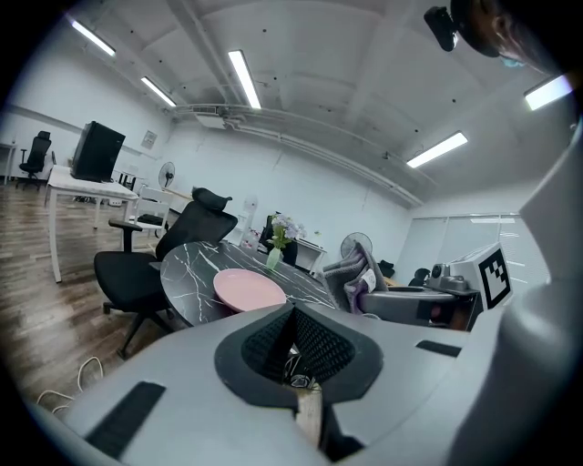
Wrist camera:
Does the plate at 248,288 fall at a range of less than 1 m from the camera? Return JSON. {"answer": true}
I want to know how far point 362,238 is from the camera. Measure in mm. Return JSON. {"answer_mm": 2973}
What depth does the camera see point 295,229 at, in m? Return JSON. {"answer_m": 0.682}
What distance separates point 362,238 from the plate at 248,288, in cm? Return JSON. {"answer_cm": 309.3}
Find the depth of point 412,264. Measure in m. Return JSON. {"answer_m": 2.358}
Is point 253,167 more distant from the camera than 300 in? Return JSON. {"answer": false}
